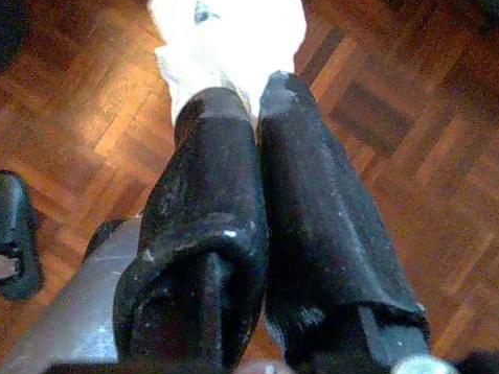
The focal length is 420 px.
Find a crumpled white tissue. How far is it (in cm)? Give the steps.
Pixel: (217, 7)
Edge pixels: (159, 33), (304, 17)
Size in pixels = sqrt((304 - 159)^2 + (33 - 17)^2) = 146 px
Actual size ≈ 3.6 cm
Depth = focal length * actual size / size in pixels = 420 * 3.6 / 146 = 10.4 cm
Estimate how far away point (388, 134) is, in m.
0.715
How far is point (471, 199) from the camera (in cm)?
73.7
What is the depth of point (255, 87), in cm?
8.4
